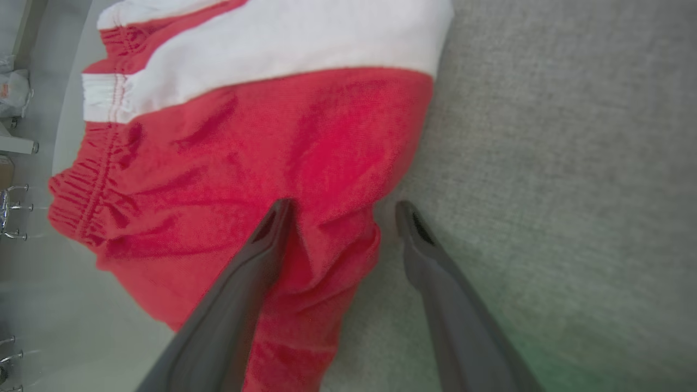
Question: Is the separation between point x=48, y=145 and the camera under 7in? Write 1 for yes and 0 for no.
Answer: 0

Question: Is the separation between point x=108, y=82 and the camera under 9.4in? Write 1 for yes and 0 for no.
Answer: 1

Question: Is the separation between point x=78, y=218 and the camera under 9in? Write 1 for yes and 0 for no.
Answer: 1

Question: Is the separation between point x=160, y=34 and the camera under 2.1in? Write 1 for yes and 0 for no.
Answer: 0

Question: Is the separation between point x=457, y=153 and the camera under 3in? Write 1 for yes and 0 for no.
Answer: 0

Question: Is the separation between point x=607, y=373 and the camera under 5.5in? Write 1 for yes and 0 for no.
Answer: 1

